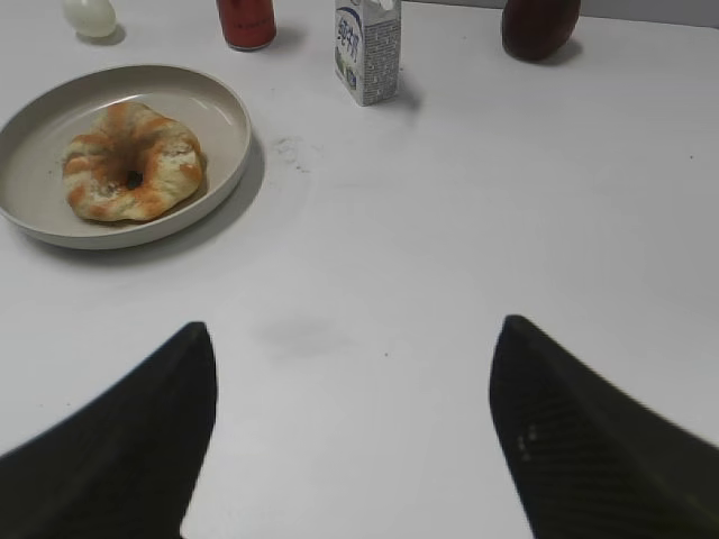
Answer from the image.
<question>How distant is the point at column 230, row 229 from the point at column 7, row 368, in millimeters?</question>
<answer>Looks like 172 mm.</answer>
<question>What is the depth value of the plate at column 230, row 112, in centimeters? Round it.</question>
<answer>The plate at column 230, row 112 sits about 49 cm away.</answer>
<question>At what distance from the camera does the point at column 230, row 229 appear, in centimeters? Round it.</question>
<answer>That's 42 cm.</answer>
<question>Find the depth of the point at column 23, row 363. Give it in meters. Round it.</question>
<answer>0.37 m.</answer>
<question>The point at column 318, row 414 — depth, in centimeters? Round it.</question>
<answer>It's about 33 cm away.</answer>
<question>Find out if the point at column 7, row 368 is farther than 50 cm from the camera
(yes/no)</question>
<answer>no</answer>
